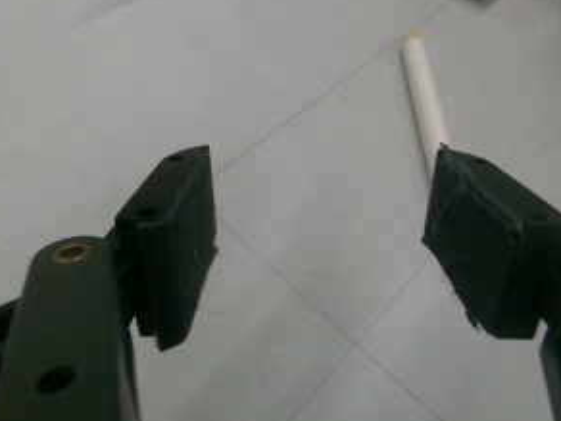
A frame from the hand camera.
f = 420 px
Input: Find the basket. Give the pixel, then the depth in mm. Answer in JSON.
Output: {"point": null, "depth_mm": null}
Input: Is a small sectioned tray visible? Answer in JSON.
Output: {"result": false}
Input: Give the depth of the spot at pixel (406,97) relative to the camera. Measure in mm. Answer in JSON.
Output: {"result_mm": 215}
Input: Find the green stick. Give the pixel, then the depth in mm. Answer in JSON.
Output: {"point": null, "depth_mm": null}
